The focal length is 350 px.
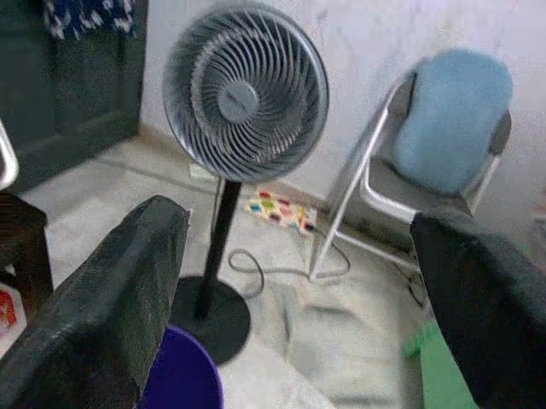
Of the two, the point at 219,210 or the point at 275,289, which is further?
the point at 275,289

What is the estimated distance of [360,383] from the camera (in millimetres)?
951

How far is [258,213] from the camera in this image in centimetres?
141.4

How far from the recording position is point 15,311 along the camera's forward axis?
0.797m

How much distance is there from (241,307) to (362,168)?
1.995 ft

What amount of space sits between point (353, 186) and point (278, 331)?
546 mm

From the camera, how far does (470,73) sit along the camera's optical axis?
1.083m

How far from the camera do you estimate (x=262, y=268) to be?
1.176m

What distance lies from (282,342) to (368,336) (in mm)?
290

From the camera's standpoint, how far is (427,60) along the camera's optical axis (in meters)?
1.148

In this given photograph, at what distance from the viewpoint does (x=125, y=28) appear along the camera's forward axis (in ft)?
3.750

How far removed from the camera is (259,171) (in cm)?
55.2

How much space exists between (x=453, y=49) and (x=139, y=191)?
1.208 m

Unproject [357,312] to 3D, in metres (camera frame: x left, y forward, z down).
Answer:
(-0.283, 1.144, 0.366)

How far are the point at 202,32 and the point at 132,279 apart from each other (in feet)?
1.689

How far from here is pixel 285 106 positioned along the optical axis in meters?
0.523

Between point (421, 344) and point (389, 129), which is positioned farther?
point (389, 129)

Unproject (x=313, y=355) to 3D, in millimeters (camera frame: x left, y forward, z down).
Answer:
(-118, 976, 435)

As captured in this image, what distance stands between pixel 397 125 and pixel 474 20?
1.275 feet

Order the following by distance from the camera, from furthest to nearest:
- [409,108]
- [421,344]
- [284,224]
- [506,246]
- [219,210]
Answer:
1. [284,224]
2. [409,108]
3. [421,344]
4. [219,210]
5. [506,246]

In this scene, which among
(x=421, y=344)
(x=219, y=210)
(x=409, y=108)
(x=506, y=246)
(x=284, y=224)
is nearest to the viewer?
(x=506, y=246)

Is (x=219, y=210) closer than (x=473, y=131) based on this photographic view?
Yes

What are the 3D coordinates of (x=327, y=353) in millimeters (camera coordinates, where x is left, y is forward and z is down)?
(-160, 993, 436)
